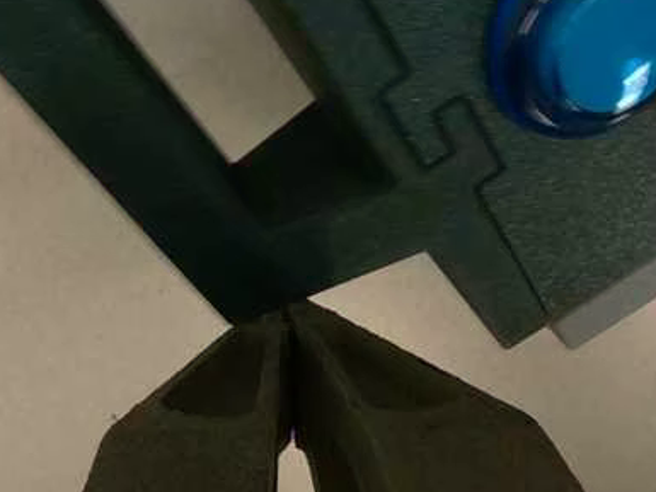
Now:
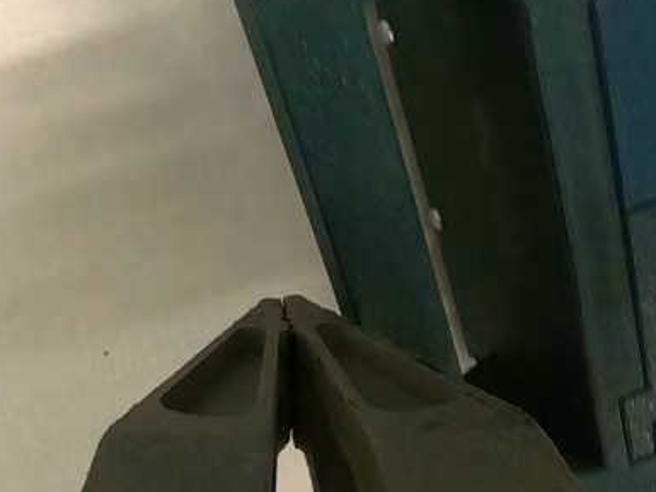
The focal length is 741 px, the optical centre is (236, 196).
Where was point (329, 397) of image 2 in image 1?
on the gripper
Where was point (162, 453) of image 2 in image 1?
on the gripper
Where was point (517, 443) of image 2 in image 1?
on the gripper
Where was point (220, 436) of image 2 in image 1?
on the gripper
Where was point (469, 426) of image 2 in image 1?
on the gripper
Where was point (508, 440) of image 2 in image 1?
on the gripper
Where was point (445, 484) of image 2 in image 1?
on the gripper
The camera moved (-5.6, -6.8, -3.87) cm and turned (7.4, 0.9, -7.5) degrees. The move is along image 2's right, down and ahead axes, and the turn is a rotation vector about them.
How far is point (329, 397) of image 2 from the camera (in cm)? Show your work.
Same point in image 1: it moves with the camera, so can't triangulate
Estimated depth: about 10.2 cm
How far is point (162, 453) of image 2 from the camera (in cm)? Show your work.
Same point in image 1: it moves with the camera, so can't triangulate
Estimated depth: about 7.9 cm
